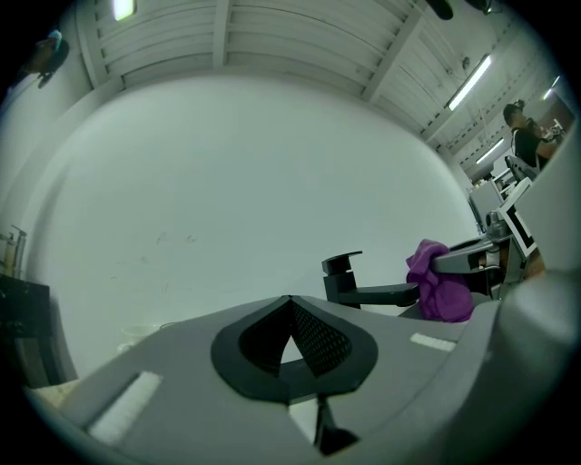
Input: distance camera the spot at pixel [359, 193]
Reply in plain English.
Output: The distance between the lens and the spot at pixel [359, 193] is 40.7 cm.
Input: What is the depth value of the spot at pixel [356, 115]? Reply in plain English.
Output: The picture puts the spot at pixel [356, 115] at a depth of 76.4 cm.
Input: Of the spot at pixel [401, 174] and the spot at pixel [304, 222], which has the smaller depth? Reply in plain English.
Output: Comparing the spot at pixel [401, 174] with the spot at pixel [304, 222], the nearer to the camera is the spot at pixel [304, 222].
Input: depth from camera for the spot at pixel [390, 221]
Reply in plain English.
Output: Along the camera's viewing axis, the spot at pixel [390, 221] is 40.5 cm out.
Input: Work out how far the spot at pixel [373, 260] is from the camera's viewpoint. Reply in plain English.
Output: The spot at pixel [373, 260] appears at a camera distance of 33.0 cm.
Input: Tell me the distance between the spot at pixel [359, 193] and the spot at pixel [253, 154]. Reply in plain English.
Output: Straight-line distance, the spot at pixel [359, 193] to the spot at pixel [253, 154]: 34.6 cm.
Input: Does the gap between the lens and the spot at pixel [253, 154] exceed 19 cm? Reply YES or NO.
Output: YES.
